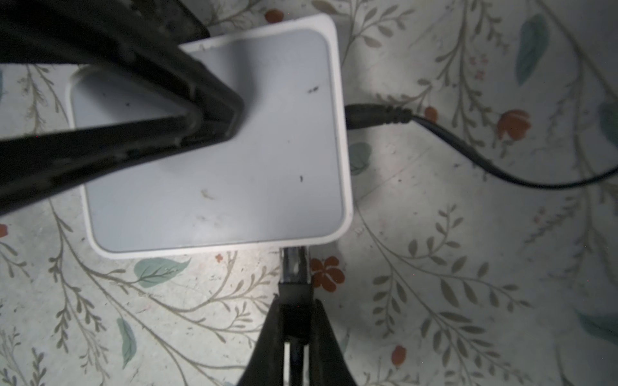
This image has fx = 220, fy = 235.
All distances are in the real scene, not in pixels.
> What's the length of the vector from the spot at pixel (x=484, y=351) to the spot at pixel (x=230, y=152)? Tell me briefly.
Approximately 0.132 meters.
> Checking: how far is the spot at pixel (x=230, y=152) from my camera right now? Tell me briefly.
0.080 meters or so.
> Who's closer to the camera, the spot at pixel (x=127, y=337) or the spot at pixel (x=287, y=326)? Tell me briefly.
The spot at pixel (x=287, y=326) is nearer the lens.
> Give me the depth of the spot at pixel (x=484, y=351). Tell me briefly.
It's about 0.093 meters away.
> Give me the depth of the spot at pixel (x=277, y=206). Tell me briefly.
Its depth is about 0.079 meters.
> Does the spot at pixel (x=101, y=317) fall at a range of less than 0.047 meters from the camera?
No.
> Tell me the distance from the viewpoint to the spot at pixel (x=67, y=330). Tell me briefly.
The depth is 0.121 meters.
